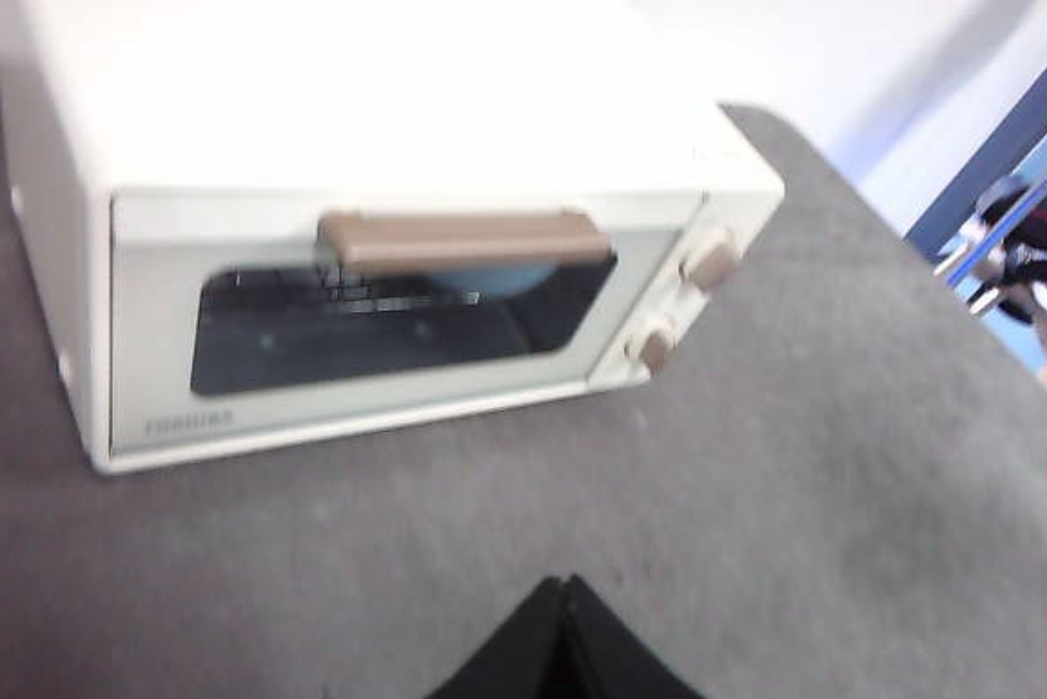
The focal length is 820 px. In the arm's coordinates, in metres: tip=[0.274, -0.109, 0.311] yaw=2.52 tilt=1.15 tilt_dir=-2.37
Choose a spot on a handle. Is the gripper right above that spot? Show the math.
Handle: pixel (467, 238)
Where the gripper would land: below the picture
Gap right in the picture: about -0.006 m
Gap up in the picture: about 0.245 m
Picture right, in the arm's axes = (cos(yaw), sin(yaw)) = (cos(2.52), sin(2.52)) = (-0.813, 0.582)
Picture up, in the arm's axes = (-sin(yaw), cos(yaw)) = (-0.582, -0.813)
Move = gap right * picture right + gap up * picture up = -0.006 * (-0.813, 0.582) + 0.245 * (-0.582, -0.813) = (-0.138, -0.203) m
New position = tip + move = (0.274, -0.109) + (-0.138, -0.203) = (0.136, -0.312) m
Distance to move = sqrt((-0.138)^2 + (-0.203)^2) = 0.245 m
Lined up (within 0.02 m)? 0.245 >= 0.02, so no
